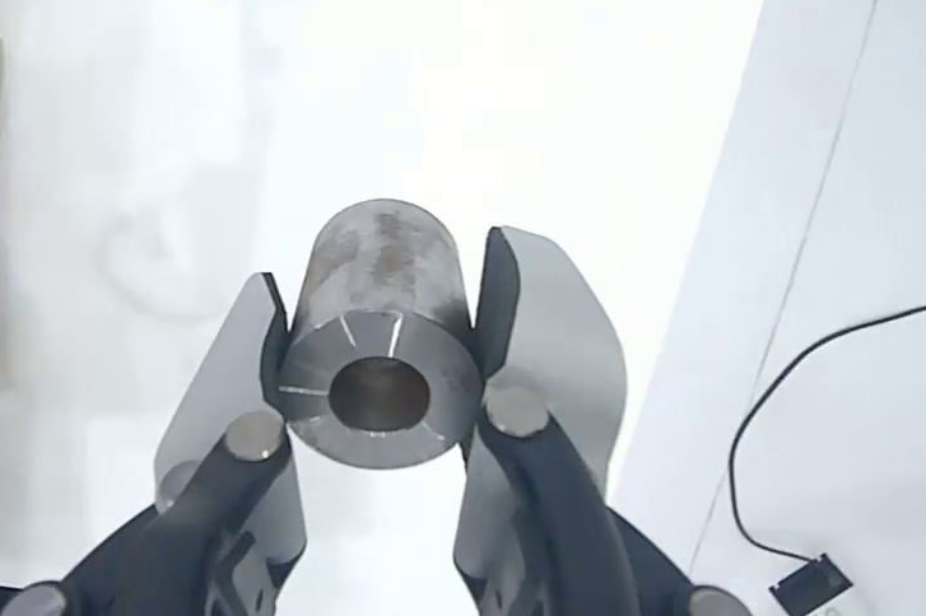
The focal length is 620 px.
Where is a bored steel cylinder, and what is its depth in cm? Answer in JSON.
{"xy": [378, 376], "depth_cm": 11.0}
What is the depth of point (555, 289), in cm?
10.4
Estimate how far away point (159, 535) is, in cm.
7.2
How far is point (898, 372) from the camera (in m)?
1.065
